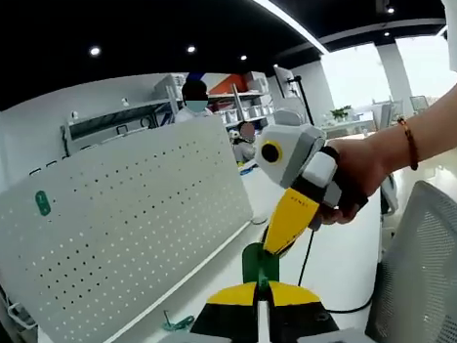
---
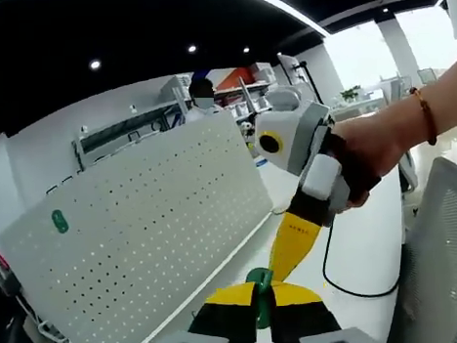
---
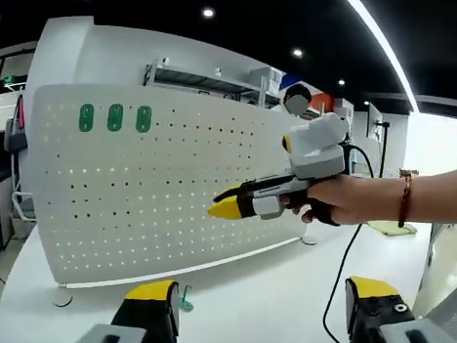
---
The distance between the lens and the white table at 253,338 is 24.2 centimetres.
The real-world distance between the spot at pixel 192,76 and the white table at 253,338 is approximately 255.0 centimetres.
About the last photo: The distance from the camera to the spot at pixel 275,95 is 290.9 centimetres.
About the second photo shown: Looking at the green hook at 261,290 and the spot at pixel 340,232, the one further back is the spot at pixel 340,232.
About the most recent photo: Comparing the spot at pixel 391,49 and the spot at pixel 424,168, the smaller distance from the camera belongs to the spot at pixel 391,49.
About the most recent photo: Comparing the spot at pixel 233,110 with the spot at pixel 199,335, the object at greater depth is the spot at pixel 233,110.
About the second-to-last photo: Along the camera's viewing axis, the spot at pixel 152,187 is 43.7 centimetres out.
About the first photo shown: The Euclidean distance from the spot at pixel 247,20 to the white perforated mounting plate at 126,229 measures 386.1 centimetres.
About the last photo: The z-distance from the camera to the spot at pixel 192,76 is 231.2 centimetres.
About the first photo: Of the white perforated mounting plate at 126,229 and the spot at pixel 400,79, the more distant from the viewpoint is the spot at pixel 400,79.
